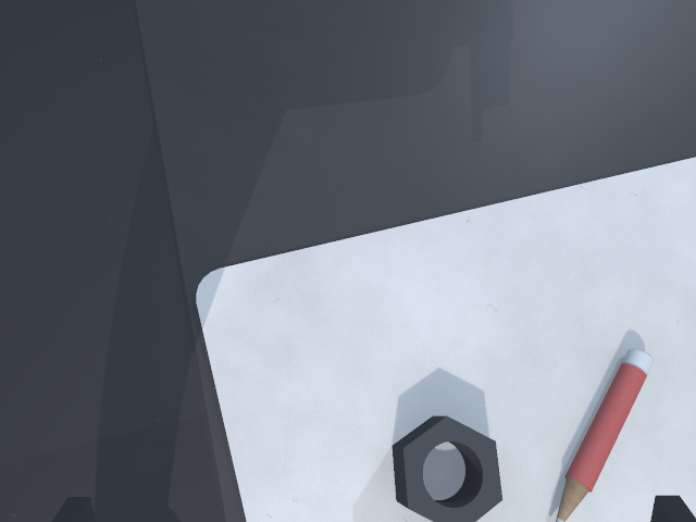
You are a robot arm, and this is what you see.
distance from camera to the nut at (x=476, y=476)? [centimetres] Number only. 23.6
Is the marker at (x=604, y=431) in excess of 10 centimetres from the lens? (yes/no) Yes
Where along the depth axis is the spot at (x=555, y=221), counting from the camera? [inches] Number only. 11.3
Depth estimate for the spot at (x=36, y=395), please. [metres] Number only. 0.933
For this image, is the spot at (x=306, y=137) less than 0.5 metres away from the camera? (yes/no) Yes
